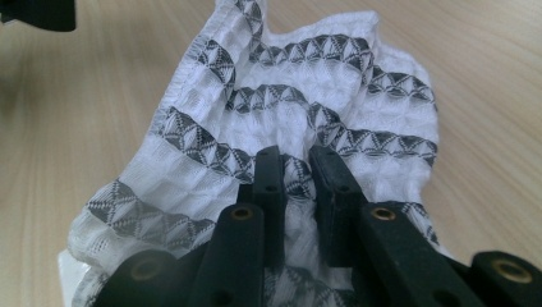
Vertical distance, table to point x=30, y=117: 0.0 cm.
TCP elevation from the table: 2.0 cm.
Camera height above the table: 12.0 cm.
